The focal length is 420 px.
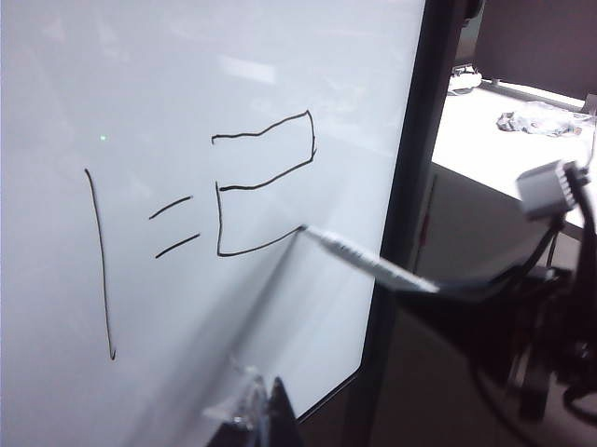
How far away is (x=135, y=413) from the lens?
0.297 metres

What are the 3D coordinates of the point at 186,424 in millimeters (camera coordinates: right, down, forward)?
(-97, 161, 342)

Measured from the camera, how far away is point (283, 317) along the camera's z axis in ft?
1.233

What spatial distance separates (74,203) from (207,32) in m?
0.108

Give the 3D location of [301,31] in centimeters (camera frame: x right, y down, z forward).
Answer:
(-0.3, -11.7, 25.7)

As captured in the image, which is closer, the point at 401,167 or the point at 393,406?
the point at 401,167

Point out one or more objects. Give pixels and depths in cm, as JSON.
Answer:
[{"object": "answer", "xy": [266, 182], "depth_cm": 29.0}, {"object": "pale table", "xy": [504, 150], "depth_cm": 98.0}, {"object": "whiteboard", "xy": [187, 75], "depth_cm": 21.9}]

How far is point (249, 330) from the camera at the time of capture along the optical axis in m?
0.349

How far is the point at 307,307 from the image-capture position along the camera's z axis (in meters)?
0.397

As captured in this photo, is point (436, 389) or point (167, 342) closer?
point (167, 342)

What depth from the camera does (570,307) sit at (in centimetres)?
22.1

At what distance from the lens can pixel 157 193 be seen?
0.773 ft

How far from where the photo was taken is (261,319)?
35.4 centimetres

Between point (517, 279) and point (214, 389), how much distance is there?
246 millimetres

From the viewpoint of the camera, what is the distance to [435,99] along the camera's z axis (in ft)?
1.195

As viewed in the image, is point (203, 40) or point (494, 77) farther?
point (494, 77)

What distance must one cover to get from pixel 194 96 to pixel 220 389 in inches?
9.62

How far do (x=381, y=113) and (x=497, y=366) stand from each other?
8.20 inches
